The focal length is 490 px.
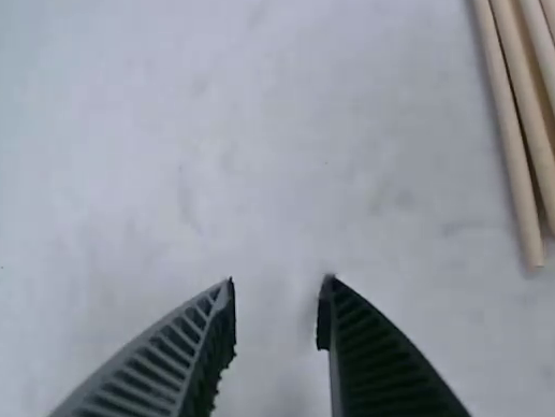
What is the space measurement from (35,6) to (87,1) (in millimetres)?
28

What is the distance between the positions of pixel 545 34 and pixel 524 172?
4.5 centimetres

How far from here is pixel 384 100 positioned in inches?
6.52

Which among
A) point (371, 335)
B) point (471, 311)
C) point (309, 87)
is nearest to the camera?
point (371, 335)

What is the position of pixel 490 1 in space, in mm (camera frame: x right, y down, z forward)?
(71, -69, 167)

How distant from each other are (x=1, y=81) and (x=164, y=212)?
0.109 metres

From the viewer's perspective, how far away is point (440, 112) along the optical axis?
0.524ft

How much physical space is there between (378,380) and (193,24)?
0.515 feet

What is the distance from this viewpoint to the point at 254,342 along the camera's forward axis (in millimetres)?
156

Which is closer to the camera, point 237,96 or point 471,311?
point 471,311

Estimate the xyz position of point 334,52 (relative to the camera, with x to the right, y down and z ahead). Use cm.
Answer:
(2.0, -5.6, 17.5)

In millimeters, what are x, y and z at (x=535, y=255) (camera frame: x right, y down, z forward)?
(71, 13, 140)

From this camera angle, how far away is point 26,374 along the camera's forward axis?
17.3 cm

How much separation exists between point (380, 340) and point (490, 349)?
0.050m

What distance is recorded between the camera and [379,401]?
0.091 metres

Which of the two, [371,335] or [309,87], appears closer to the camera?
[371,335]

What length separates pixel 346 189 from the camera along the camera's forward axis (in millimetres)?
162

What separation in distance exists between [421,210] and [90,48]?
152mm

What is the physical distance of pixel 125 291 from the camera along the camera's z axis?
171 mm

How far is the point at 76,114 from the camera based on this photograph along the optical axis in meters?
0.197

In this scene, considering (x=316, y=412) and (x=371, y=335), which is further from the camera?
(x=316, y=412)

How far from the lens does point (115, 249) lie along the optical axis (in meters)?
0.176

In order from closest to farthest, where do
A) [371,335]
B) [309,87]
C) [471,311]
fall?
[371,335] → [471,311] → [309,87]
